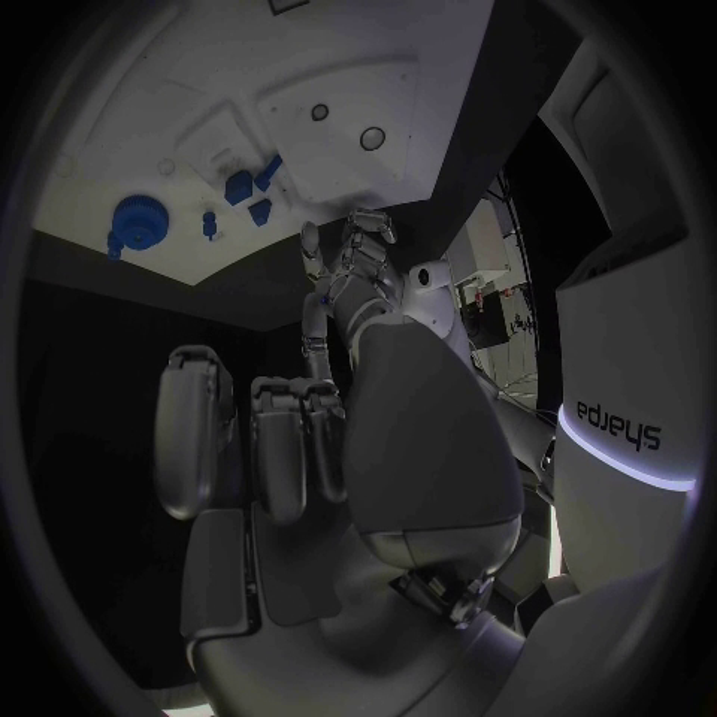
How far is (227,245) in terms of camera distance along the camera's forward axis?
0.215m

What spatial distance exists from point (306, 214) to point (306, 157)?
78 millimetres

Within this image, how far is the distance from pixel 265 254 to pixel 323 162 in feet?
0.532

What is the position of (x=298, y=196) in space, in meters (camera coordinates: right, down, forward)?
(-0.060, -0.138, 0.184)

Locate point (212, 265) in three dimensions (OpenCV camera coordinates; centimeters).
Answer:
(-20.5, -10.7, 23.7)

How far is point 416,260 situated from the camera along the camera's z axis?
42.2 centimetres

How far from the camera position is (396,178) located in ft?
0.599

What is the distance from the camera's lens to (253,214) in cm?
16.6

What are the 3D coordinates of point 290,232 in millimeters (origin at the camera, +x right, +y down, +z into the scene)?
(-83, -131, 237)

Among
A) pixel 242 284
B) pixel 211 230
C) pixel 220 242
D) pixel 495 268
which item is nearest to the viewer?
pixel 211 230

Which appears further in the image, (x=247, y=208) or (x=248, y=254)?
(x=248, y=254)

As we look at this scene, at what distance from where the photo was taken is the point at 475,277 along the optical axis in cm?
134.2

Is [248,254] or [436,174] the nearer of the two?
[436,174]

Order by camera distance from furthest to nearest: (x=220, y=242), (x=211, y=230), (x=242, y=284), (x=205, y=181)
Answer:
(x=242, y=284)
(x=220, y=242)
(x=211, y=230)
(x=205, y=181)

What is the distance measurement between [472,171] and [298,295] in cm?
40.4

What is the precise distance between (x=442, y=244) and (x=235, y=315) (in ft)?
1.689

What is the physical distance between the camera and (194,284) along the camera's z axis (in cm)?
26.0

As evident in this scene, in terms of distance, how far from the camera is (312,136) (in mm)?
119

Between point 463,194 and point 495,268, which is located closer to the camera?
point 463,194

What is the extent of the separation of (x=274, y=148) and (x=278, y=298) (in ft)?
1.128

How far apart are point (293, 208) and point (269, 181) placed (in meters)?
0.063

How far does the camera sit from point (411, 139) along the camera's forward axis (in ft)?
0.450

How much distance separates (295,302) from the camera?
1.679ft
